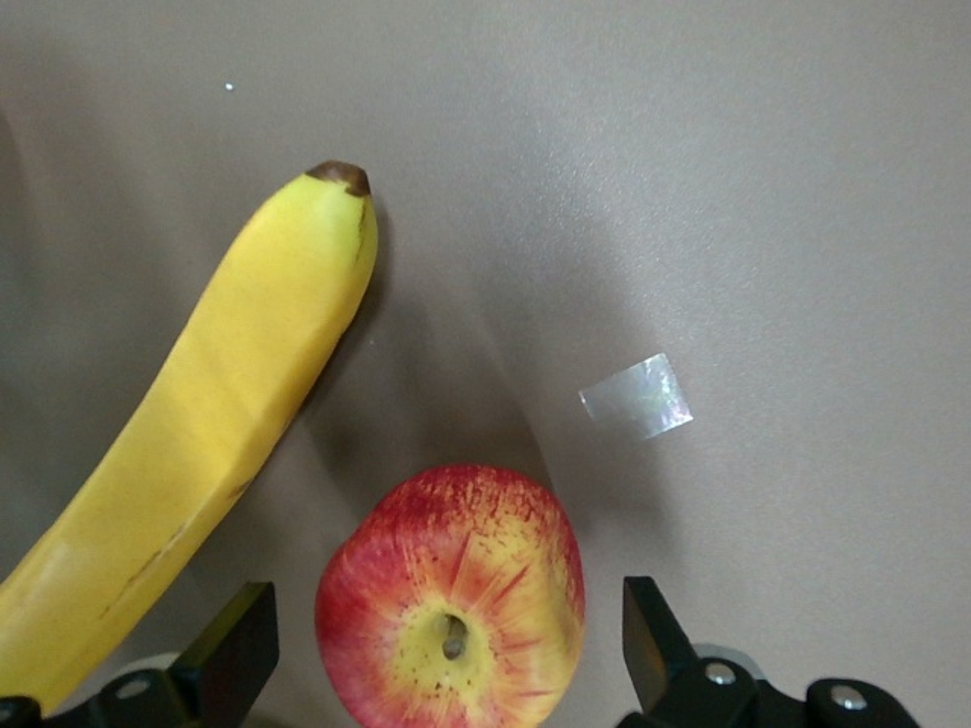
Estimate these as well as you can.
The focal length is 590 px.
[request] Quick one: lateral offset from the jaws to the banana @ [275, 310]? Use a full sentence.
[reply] Centering the tool tip on the banana @ [275, 310] calls for a sideways translation of 1.8 in left.
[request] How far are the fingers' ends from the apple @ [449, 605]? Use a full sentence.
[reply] From the end effector fingertips to the apple @ [449, 605] it is 1.1 in.
